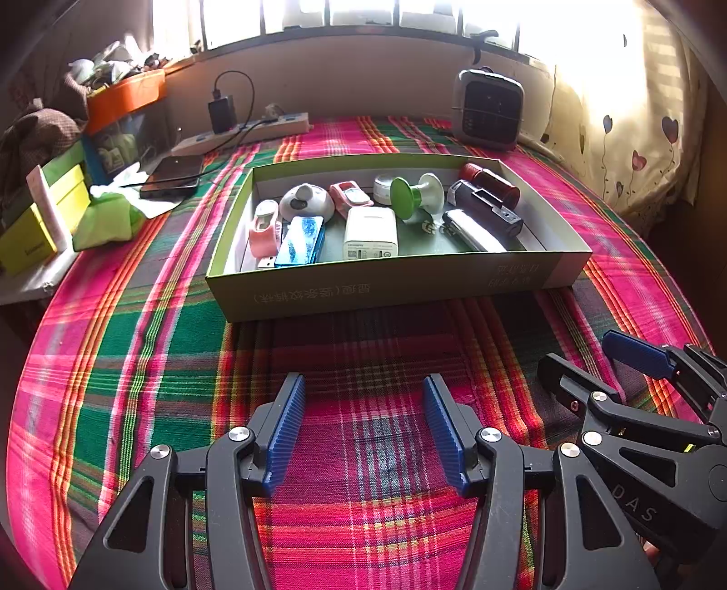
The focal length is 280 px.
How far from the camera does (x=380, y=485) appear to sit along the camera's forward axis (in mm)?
97

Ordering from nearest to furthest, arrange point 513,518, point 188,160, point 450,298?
point 513,518
point 450,298
point 188,160

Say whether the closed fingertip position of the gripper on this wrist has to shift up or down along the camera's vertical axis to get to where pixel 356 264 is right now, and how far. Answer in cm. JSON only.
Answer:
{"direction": "up", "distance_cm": 5.5}

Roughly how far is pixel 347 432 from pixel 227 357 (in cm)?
7.4

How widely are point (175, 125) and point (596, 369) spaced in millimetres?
821

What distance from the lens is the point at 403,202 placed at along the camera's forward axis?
196 mm

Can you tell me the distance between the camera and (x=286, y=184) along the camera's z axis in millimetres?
228

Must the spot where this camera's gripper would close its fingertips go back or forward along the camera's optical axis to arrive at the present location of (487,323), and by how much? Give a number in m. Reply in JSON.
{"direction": "forward", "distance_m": 0.019}

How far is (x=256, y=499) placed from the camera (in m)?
0.09

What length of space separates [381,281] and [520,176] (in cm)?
31.0

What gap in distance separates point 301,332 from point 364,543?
0.353 ft

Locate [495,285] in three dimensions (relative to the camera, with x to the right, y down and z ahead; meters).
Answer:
(0.080, -0.014, 0.155)

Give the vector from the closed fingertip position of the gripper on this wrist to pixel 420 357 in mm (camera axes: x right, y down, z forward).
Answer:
(29, -10, 6)

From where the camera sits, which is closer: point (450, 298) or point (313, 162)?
point (450, 298)

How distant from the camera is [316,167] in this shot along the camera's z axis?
221 millimetres

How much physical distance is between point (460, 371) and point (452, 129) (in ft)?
1.36

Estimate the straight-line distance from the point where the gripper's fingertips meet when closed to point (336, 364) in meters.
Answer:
0.01

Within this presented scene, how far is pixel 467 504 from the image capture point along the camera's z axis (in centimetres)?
9.0

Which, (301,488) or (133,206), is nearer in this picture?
(301,488)

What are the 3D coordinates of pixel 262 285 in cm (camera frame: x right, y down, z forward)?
(-4.8, -1.1, 12.8)

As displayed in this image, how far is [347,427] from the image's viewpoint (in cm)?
11.4

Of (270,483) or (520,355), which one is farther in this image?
(520,355)

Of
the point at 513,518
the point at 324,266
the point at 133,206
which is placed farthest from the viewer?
the point at 133,206

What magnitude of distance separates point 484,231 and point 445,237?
3.0 centimetres

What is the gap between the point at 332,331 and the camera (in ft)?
0.48

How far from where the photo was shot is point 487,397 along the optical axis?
0.398 feet

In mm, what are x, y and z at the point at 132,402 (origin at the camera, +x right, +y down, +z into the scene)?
(-130, 54, 112)
